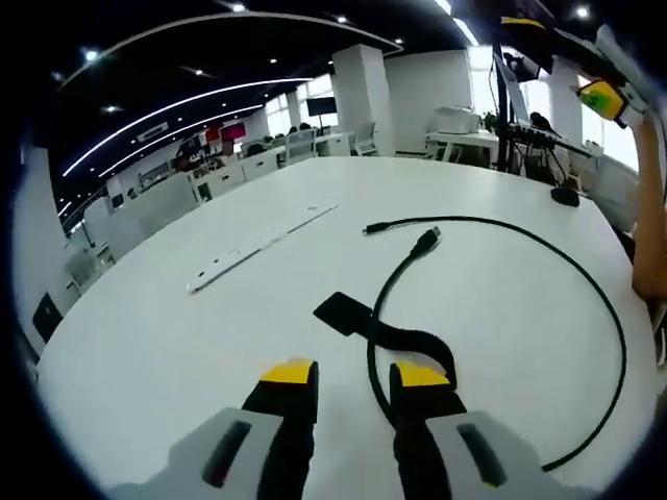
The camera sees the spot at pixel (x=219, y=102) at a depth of 381 cm.
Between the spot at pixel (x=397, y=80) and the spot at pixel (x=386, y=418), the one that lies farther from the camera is the spot at pixel (x=397, y=80).
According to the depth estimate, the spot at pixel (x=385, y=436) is 10 cm from the camera.
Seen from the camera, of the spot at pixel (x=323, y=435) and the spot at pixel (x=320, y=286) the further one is the spot at pixel (x=320, y=286).
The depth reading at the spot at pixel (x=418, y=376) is 9 cm.
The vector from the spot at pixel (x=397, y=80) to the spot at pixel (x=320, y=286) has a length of 520 cm.
